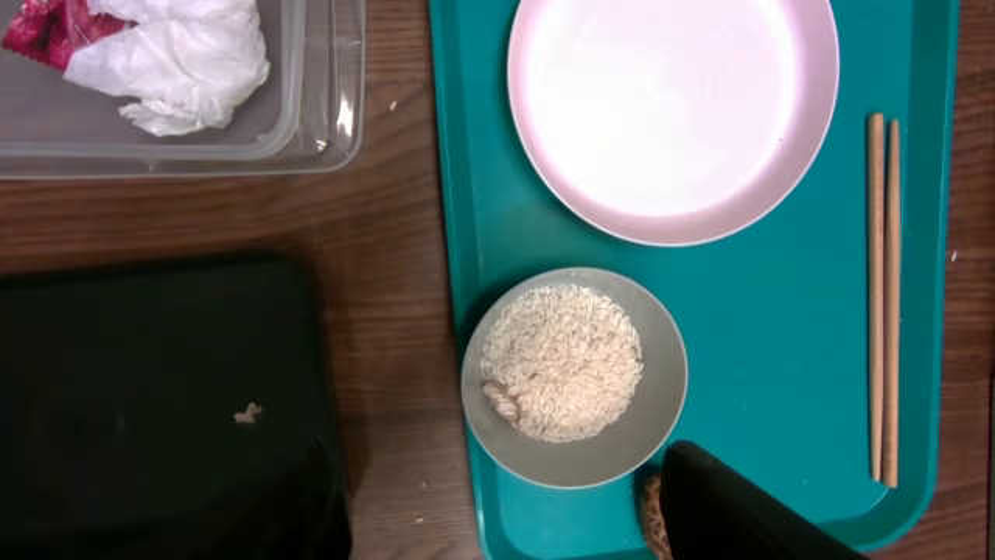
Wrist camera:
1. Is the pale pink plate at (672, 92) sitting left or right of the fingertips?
right
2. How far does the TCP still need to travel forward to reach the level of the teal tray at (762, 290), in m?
about 0.211 metres
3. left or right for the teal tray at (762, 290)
right
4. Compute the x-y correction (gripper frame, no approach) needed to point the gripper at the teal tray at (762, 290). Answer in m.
right: 0.166 metres / down: 0.072 metres
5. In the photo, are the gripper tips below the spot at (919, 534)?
no
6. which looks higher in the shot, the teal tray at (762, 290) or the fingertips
the teal tray at (762, 290)
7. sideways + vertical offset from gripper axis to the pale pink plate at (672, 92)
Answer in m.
right: 0.101 metres / up: 0.042 metres
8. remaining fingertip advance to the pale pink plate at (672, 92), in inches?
about 9.5 inches
